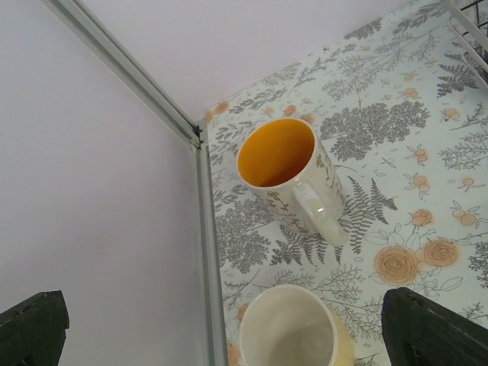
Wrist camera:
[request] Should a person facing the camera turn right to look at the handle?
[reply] No
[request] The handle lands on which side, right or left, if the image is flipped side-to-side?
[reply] Left
